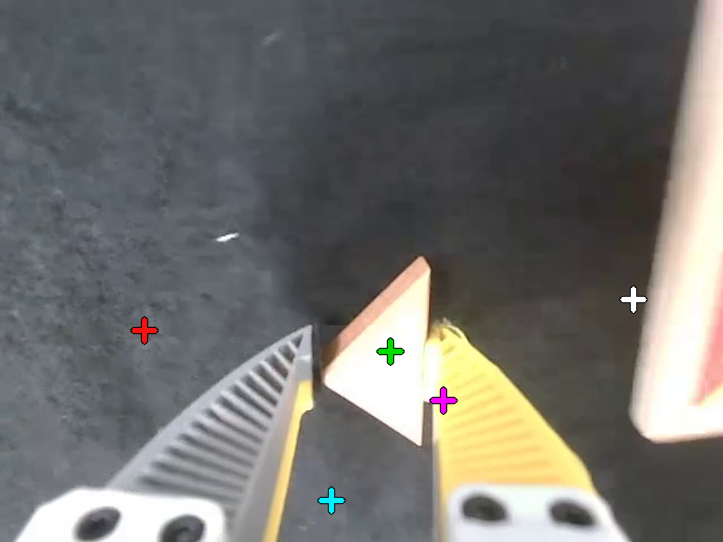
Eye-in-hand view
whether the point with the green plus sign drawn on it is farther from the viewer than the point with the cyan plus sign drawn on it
no
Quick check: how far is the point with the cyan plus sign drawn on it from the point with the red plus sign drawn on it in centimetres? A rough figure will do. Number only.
7
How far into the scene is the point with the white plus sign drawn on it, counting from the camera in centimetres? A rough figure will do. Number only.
12
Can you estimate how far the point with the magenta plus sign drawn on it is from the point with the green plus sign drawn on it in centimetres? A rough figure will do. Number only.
2
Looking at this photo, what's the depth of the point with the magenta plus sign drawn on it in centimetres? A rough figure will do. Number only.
10
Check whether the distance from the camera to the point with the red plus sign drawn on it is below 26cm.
yes
